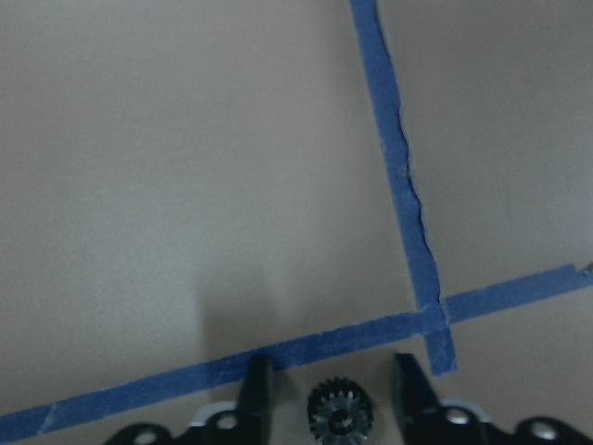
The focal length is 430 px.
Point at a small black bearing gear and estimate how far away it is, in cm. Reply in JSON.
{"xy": [338, 408], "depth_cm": 14.7}
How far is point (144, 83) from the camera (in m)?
0.143
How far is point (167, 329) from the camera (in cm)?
15.0
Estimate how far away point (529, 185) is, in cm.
15.3
